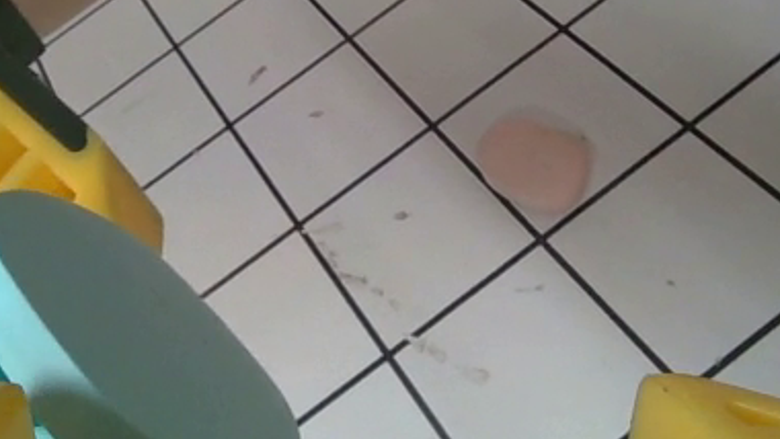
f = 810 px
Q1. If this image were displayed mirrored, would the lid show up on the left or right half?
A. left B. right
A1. B

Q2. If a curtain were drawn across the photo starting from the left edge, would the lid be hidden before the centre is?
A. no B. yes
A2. B

